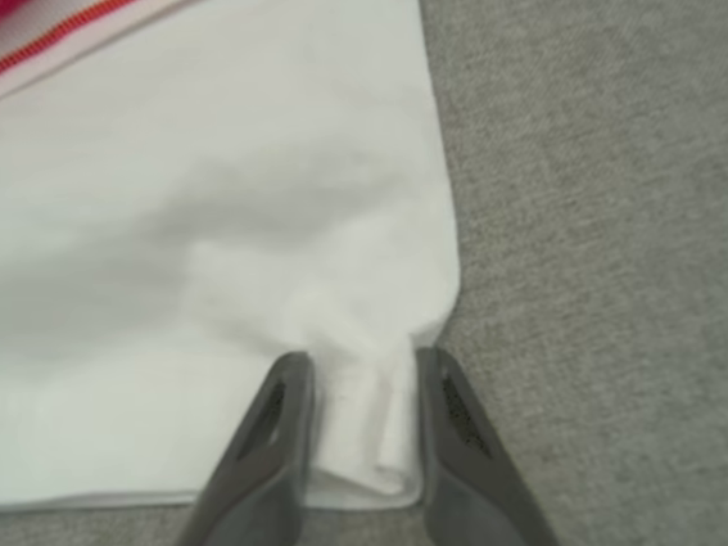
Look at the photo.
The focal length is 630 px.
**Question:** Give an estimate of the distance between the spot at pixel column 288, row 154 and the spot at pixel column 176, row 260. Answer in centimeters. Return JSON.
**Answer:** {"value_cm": 2.4}

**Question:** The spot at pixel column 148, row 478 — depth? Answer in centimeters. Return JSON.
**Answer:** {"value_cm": 8.9}

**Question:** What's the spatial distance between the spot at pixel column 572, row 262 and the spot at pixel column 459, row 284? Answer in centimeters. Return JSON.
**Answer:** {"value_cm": 1.8}

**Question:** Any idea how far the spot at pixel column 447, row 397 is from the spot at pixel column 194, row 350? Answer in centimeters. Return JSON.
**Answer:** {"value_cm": 4.1}

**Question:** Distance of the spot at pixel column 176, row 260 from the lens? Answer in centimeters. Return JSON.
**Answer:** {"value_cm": 9.9}

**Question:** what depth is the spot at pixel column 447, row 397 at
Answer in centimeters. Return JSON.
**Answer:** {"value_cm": 8.2}

